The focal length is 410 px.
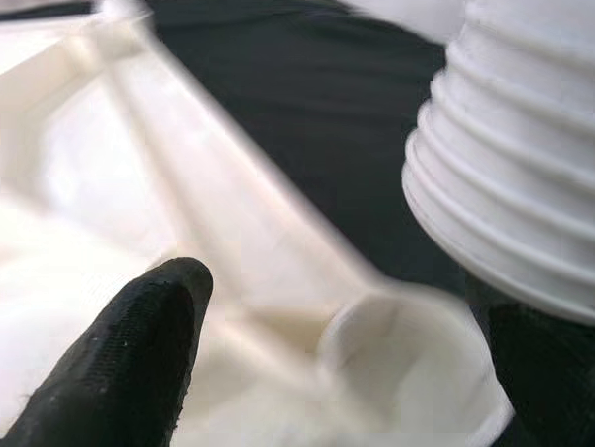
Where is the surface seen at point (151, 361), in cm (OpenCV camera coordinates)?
(-2.4, 2.3, 6.8)

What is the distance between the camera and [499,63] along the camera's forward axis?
0.06 metres

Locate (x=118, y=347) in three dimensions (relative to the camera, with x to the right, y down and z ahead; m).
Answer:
(-0.028, 0.019, 0.063)

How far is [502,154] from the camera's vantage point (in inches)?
2.39

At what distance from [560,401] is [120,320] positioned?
7.6cm

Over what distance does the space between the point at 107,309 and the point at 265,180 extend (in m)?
0.21

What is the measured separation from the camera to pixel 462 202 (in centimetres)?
6.8

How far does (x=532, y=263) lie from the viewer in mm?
64

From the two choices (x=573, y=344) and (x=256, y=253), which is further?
(x=256, y=253)

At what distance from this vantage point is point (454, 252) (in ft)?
0.25

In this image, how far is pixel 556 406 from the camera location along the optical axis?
0.07 meters

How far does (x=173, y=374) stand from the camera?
75mm

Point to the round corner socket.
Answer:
(404, 355)

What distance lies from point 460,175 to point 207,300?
6.7 centimetres

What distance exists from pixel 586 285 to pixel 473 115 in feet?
0.10

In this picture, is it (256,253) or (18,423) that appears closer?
(18,423)

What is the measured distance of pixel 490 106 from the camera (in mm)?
63

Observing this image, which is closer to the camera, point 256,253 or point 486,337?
point 486,337
